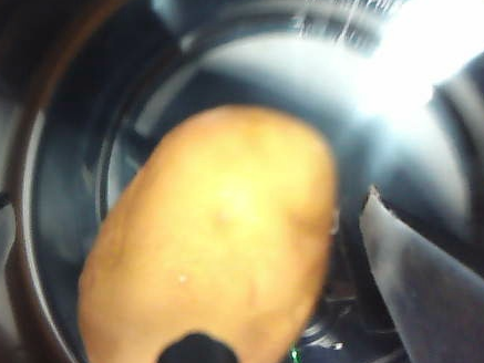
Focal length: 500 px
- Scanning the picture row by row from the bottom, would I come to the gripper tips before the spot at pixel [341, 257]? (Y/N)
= N
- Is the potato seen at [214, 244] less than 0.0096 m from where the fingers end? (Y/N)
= N
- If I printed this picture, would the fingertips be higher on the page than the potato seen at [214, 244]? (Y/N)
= Y
